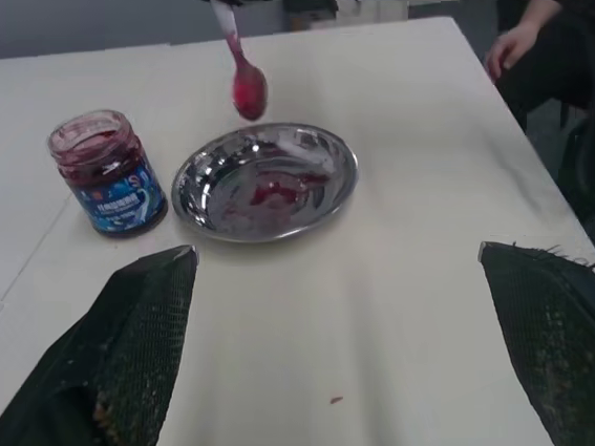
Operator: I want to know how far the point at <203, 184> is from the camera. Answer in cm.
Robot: Close to 33 cm.
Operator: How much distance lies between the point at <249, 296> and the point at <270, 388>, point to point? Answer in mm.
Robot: Straight line: 64 mm.
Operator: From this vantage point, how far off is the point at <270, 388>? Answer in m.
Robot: Its depth is about 0.22 m.
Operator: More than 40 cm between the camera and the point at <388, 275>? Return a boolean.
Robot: false
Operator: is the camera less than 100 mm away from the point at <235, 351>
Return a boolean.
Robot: false
